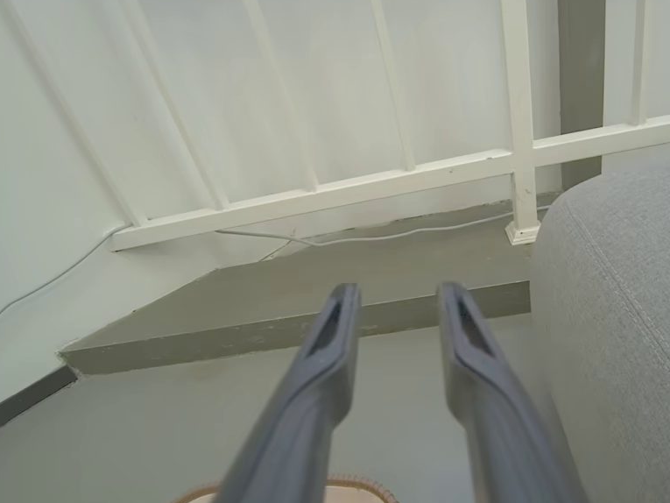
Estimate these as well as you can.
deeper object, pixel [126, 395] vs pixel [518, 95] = pixel [126, 395]
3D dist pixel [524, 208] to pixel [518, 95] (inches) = 8.0
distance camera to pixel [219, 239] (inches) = 41.7
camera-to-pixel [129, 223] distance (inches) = 37.0
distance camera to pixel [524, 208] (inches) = 29.9
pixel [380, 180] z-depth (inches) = 30.4
